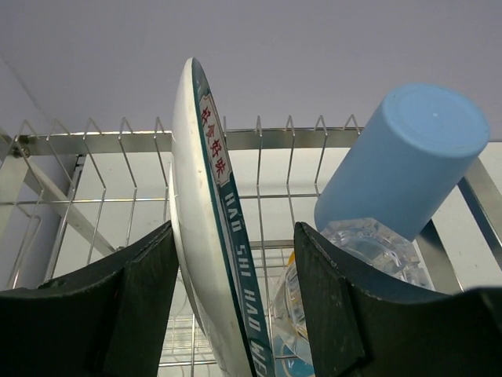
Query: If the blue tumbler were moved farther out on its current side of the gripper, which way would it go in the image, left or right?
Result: right
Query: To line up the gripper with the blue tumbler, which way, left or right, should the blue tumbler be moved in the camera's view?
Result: left
